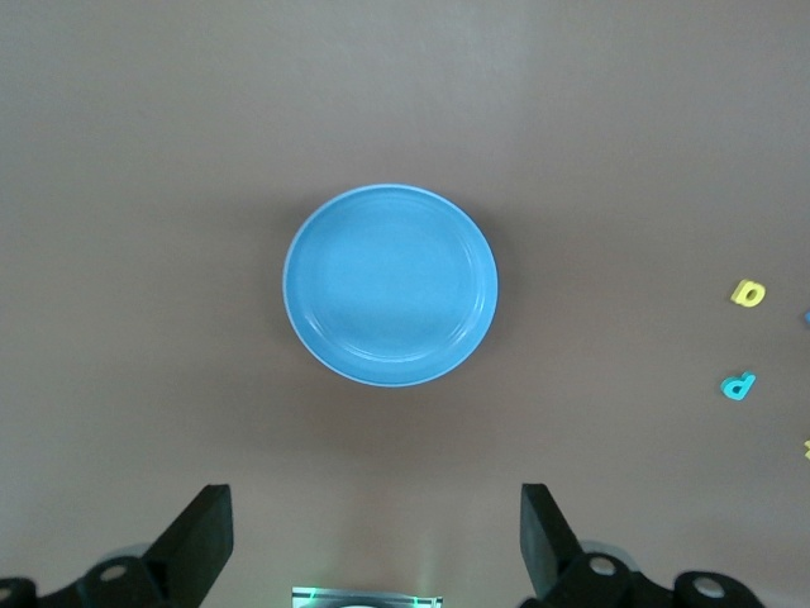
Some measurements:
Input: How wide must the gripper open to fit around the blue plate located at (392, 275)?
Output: 19.6 centimeters
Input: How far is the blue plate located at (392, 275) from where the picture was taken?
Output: 46.8 centimeters
